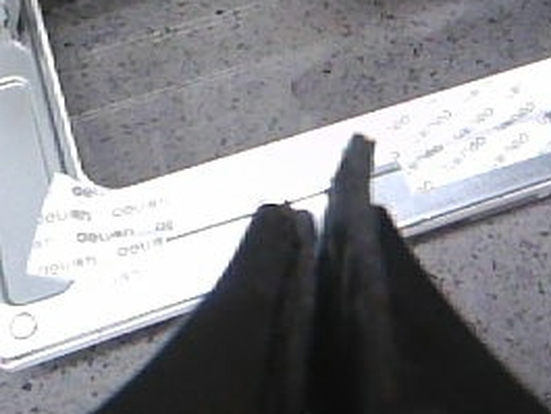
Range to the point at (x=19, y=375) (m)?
0.319 metres
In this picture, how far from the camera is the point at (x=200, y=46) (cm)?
36.6 centimetres
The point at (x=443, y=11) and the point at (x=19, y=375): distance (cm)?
18.9 centimetres
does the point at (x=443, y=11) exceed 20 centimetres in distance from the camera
Yes
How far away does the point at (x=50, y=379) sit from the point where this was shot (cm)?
31.9 centimetres
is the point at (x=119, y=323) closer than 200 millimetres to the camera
No
